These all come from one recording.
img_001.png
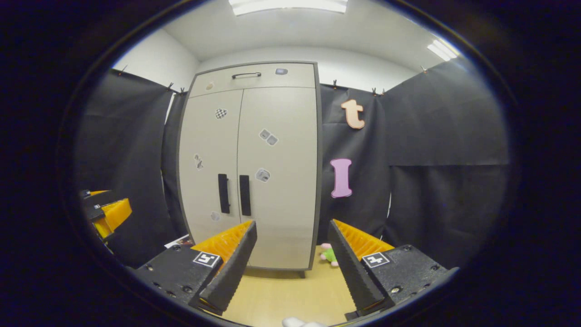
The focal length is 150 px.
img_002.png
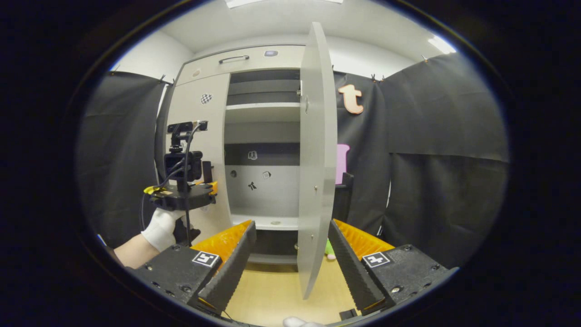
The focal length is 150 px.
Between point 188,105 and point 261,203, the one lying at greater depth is point 261,203.
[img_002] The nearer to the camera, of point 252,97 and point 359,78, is point 252,97.
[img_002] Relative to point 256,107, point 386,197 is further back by eight inches.
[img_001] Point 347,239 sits four inches from the camera.
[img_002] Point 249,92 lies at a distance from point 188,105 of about four inches.
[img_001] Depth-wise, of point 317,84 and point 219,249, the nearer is point 219,249.
